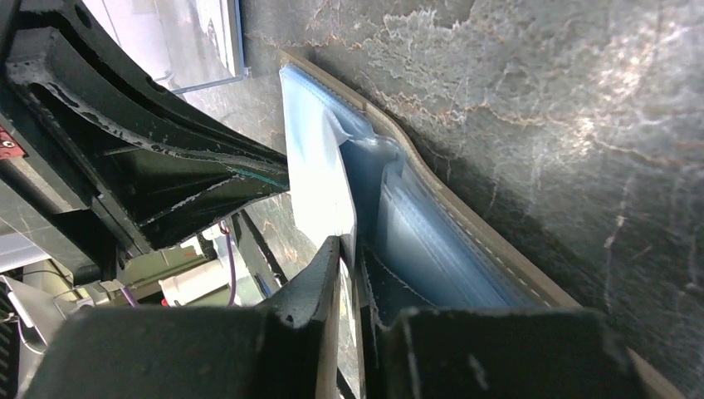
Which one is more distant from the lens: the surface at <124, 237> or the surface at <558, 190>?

the surface at <124, 237>

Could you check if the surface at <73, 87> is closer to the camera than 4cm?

Nope.

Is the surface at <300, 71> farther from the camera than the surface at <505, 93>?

Yep.

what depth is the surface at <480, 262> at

Its depth is about 8.4cm.

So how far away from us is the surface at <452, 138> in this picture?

The depth is 9.1cm.

